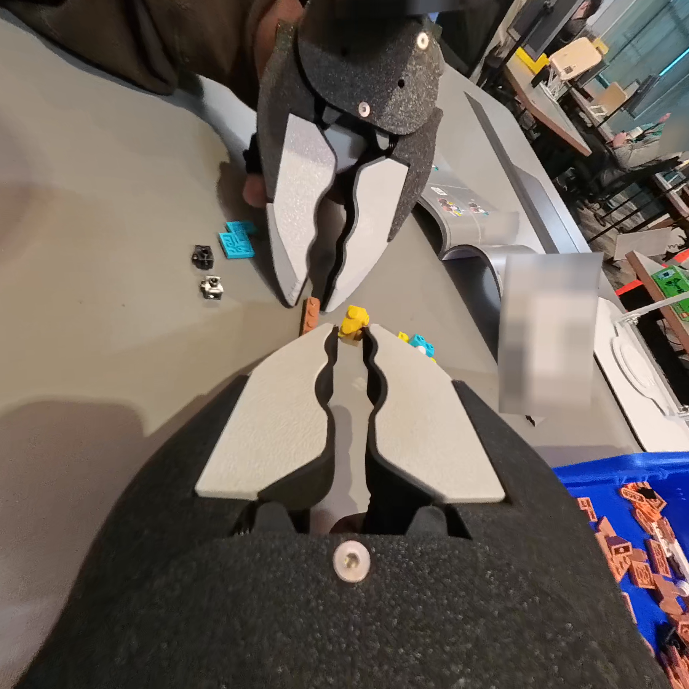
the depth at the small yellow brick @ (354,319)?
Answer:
139 millimeters.
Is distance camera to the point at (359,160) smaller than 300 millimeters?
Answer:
Yes.
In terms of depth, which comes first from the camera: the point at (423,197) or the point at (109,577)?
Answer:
The point at (109,577).
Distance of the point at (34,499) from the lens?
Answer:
106 millimeters.
